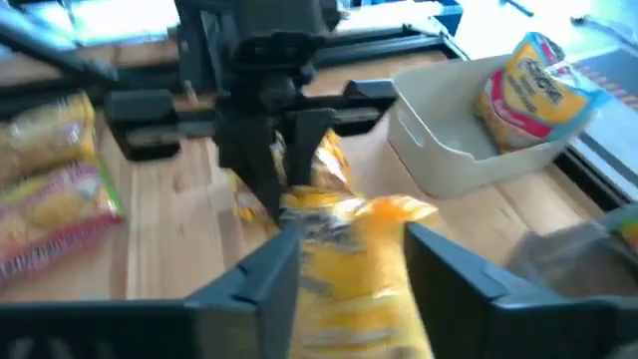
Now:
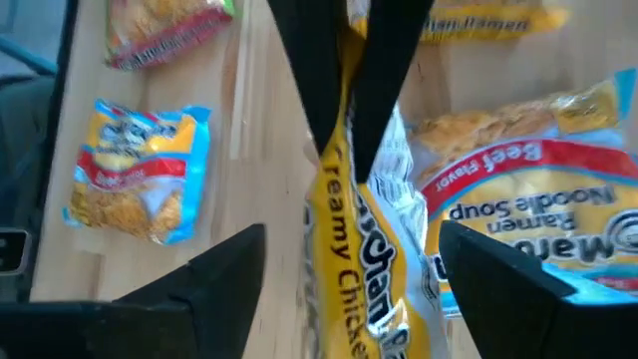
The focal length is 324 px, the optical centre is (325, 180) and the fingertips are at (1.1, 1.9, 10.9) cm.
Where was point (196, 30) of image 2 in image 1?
[84, 233]
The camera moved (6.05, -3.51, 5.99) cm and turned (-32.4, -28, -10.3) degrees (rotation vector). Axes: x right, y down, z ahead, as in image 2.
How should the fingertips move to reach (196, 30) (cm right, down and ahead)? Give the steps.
In image 1: (84, 233)
Lens distortion: small
Corrected for the turn = (84, 233) rotated by (32.4, 28, 10.3) degrees = (278, 20)
Disparity in x = 278 - 196 = 82 px
Pixels from centre = 278 - 325 = -47 px
Depth = (focal length * move right - pixels from centre * move ahead) / disparity = (324 * 6.05 - (-47) * 5.99) / 82 = (1960.2 - (-281.53)) / 82 = 2241.73 / 82 = 27.3 cm
Right of the camera ≈ -10.9 cm
Down from the camera ≈ -12.8 cm
From the fingertips = (right, down, depth) - fingertips = (-10.9, -12.8, 27.3) - (1.1, 1.9, 10.9) = (-12.0, -14.7, 16.4) cm
Is that point where the fingertips would close? no
